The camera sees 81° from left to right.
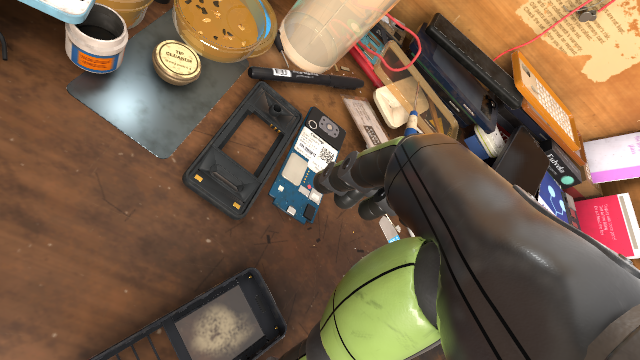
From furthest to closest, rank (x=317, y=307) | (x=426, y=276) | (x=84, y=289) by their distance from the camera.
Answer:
(x=317, y=307), (x=84, y=289), (x=426, y=276)

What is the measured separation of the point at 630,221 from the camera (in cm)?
50.5

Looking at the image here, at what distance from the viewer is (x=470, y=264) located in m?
0.08

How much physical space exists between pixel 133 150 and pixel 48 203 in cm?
5.7

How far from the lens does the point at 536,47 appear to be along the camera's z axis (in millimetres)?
496

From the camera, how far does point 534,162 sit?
0.50 m

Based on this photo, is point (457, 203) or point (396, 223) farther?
point (396, 223)

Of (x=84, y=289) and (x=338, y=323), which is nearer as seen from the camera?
(x=338, y=323)

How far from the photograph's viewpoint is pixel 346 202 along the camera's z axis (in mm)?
225

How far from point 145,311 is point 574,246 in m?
0.21

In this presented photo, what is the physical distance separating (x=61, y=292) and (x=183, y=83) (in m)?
0.15

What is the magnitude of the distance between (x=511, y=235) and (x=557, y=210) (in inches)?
20.23

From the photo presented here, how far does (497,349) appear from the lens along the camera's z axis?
0.228 feet

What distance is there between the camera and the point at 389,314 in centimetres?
9.6

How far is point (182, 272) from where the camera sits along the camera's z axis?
0.23 m

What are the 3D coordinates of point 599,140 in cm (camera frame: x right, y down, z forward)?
(43.0, -6.1, 58.1)

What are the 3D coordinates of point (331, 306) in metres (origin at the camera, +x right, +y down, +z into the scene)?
(0.003, 0.038, 0.112)

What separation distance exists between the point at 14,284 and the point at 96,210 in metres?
0.05

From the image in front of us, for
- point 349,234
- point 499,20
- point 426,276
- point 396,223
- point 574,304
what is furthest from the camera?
point 499,20

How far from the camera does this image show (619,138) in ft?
1.86

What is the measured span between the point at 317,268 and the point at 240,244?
0.216ft

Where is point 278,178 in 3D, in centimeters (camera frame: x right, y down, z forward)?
(-3.3, -0.1, 30.1)

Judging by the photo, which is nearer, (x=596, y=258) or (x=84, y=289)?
(x=596, y=258)
